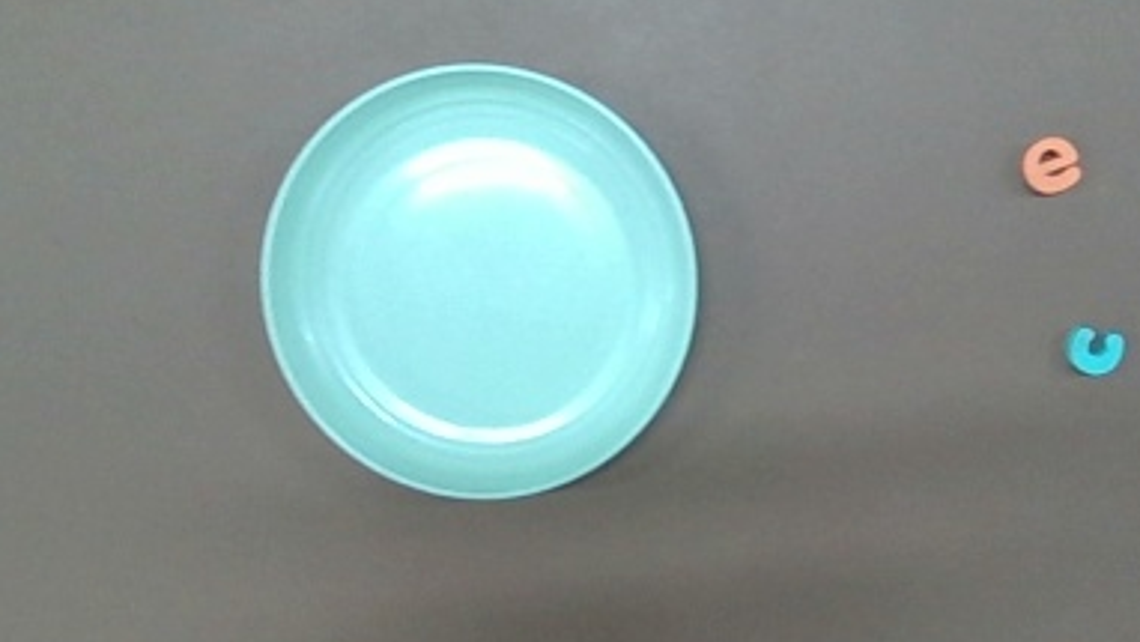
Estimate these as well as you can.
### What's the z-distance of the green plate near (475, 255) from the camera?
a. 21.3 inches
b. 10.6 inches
a

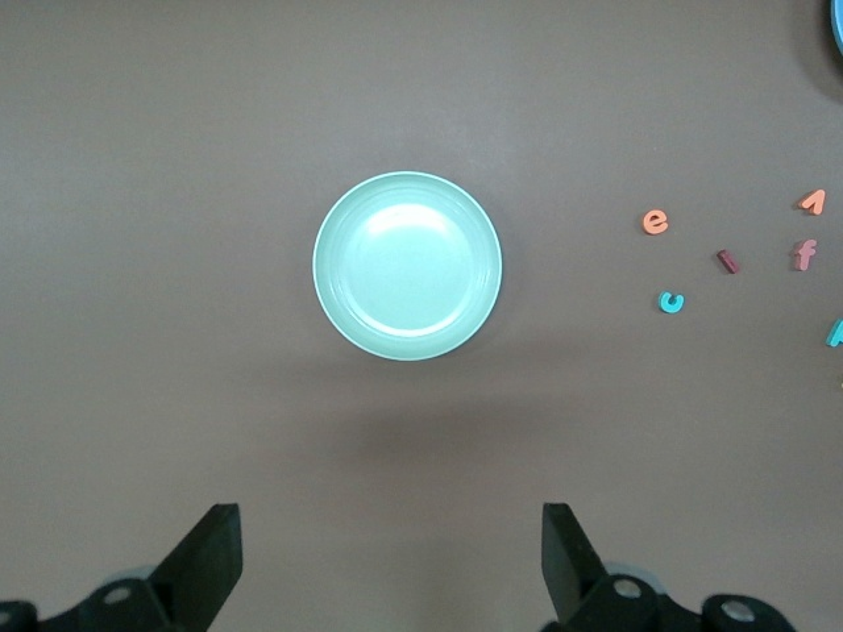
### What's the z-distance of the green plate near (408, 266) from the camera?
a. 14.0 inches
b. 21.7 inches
b

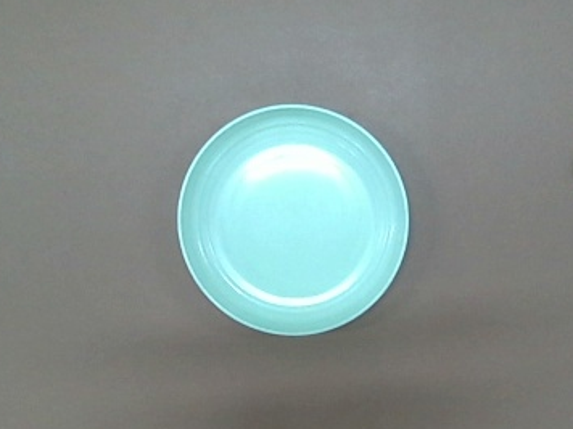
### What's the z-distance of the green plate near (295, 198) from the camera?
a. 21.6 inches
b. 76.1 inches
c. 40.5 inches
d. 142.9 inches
a

